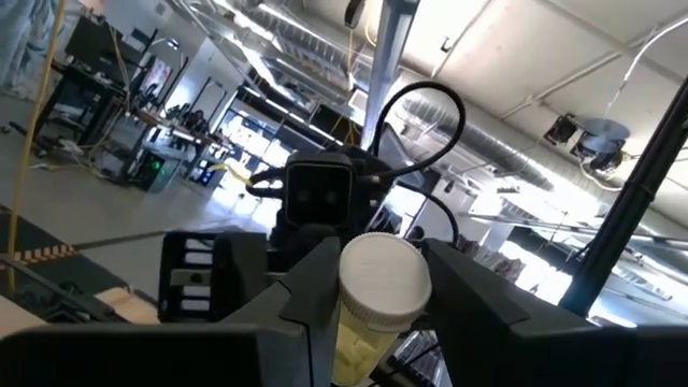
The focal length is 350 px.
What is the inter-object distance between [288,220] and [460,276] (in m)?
0.17

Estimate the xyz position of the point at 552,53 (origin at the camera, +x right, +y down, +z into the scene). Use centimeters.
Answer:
(164.8, -115.5, 276.9)

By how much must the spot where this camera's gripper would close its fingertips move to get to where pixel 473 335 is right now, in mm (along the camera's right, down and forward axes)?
(15, 8, -41)

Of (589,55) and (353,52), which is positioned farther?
(353,52)

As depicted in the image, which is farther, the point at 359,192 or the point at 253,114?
the point at 253,114

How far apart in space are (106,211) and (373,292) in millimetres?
3796

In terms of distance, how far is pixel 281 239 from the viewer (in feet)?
0.75

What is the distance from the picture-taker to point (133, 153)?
4213 mm

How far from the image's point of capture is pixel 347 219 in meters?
0.24

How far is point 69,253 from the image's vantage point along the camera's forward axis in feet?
7.45

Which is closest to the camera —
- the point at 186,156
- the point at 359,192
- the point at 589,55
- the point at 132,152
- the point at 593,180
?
the point at 359,192

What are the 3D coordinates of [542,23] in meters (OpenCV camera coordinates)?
(1.460, -1.298, 2.572)

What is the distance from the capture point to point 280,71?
5.23m

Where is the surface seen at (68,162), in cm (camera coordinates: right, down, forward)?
(-298.1, -36.5, 368.4)

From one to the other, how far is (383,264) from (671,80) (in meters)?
3.44

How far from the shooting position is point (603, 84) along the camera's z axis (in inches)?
109.92

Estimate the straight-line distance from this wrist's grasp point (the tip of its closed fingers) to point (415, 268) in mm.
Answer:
18

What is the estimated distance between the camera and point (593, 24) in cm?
239.4

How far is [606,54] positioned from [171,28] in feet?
15.75

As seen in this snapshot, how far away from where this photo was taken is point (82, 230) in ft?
8.56

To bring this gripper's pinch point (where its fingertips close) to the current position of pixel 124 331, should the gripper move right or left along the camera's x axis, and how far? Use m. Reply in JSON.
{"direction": "left", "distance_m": 0.033}

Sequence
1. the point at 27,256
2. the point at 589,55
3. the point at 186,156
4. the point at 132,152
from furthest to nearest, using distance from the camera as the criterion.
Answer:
the point at 186,156 → the point at 132,152 → the point at 589,55 → the point at 27,256

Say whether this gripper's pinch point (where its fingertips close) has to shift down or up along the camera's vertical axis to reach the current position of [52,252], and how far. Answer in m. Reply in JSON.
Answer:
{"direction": "down", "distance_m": 0.330}

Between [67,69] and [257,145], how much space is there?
2.37 metres

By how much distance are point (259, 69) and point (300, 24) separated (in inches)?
63.93

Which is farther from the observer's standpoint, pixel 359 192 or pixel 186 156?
pixel 186 156

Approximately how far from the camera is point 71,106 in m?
3.85
